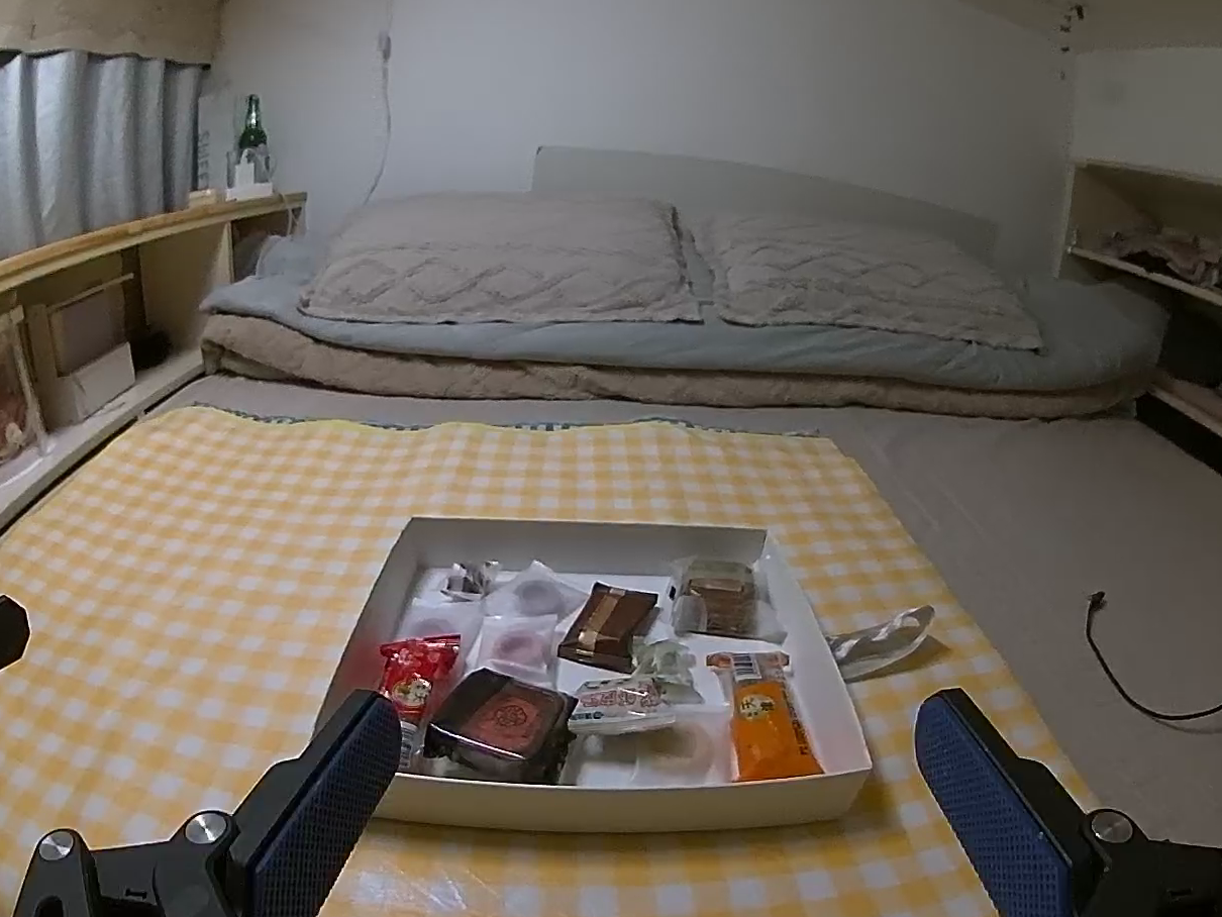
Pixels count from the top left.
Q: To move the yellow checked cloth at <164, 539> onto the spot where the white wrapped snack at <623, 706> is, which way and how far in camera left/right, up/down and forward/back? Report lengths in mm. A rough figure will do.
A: right by 475 millimeters, down by 91 millimeters, back by 126 millimeters
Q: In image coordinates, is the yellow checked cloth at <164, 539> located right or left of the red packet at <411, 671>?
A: left
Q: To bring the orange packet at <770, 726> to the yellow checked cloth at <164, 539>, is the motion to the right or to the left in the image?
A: left
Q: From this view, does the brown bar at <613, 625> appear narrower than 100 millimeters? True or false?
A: true
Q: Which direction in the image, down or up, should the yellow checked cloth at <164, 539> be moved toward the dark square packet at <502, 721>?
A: down
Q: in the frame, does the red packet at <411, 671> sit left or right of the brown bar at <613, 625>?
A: left
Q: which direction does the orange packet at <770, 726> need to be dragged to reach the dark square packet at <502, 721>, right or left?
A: left
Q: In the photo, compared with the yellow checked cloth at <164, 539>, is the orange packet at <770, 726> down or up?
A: down
